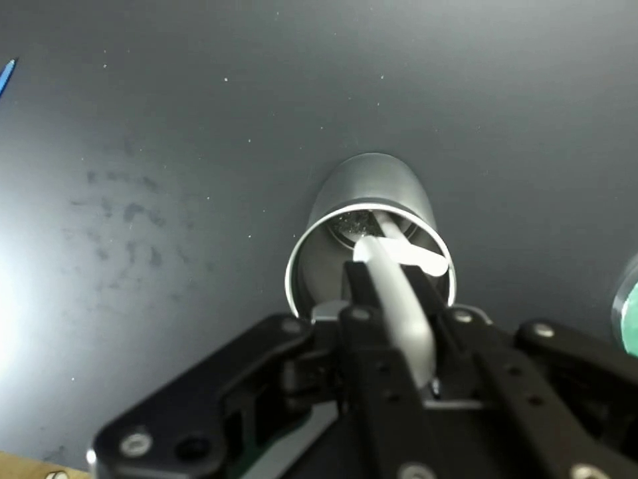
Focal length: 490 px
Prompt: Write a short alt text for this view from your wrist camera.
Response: A black robot gripper over a metal cup on a dark tabletop.

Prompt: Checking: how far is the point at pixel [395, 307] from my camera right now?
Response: Roughly 5.4 inches

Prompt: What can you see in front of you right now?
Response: I see a silver metal cup with white utensil-like objects in it on a dark surface, with my black gripper reaching toward it.

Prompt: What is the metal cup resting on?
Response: A dark, smooth tabletop

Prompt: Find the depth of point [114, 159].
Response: Roughly 19.2 inches

